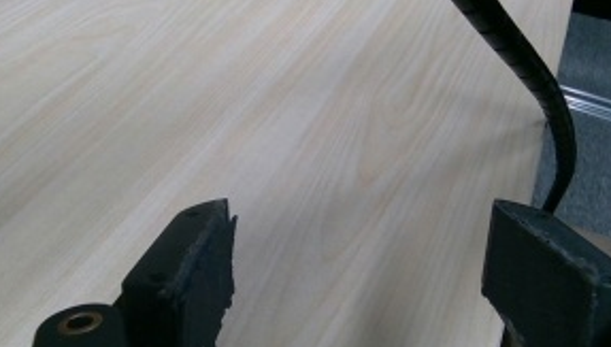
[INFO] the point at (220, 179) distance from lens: 7.9 in
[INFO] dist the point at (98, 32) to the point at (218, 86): 3.3 in
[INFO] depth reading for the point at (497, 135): 8.8 in
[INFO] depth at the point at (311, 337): 6.1 in
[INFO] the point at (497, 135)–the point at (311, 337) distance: 5.4 in
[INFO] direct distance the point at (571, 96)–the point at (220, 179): 49.7 in
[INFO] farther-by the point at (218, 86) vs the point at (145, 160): 1.4 in
